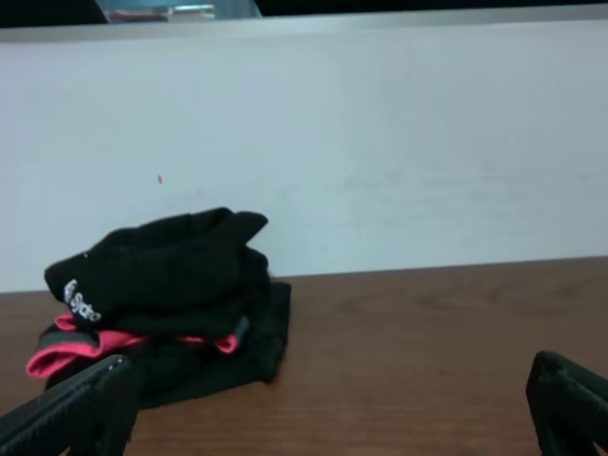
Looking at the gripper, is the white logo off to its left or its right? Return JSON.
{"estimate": "left"}
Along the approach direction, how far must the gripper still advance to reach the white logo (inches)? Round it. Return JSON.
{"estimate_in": 8}
